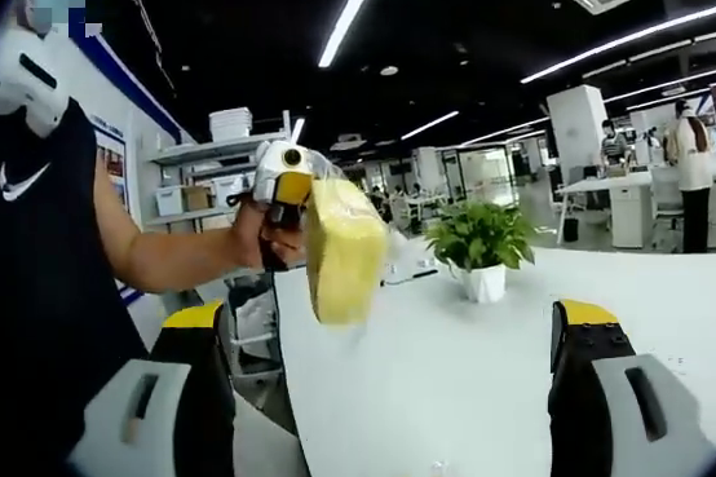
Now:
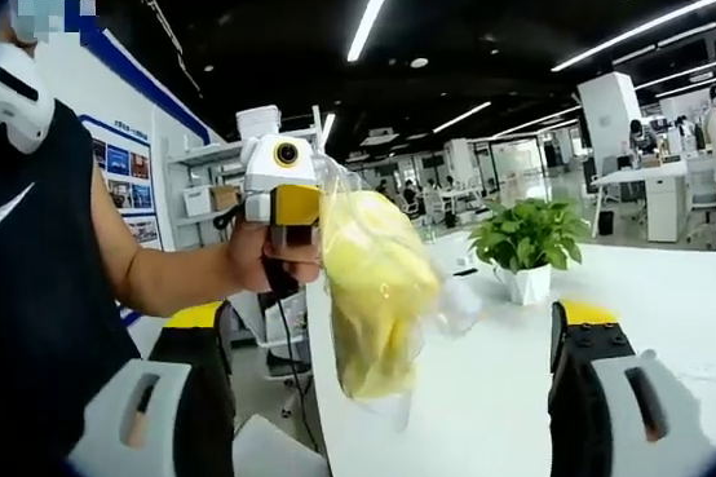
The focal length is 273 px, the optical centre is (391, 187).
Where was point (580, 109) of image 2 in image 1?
[549, 120]
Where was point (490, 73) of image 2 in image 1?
[459, 82]
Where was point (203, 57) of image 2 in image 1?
[181, 56]
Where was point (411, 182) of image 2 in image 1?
[378, 189]
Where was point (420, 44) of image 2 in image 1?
[392, 53]
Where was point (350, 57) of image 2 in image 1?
[322, 63]
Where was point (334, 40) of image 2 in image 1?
[308, 46]
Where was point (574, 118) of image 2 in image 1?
[542, 128]
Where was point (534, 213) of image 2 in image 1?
[487, 216]
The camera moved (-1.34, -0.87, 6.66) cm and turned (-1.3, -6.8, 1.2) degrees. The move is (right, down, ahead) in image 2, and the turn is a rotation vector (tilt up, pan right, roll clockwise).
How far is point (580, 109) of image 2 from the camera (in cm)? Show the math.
In image 1: (549, 120)
Lens distortion: too large to triangulate
Depth ≈ 454.7 cm
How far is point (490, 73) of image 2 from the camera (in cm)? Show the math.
In image 1: (459, 82)
Lens distortion: too large to triangulate
Depth ≈ 376.2 cm
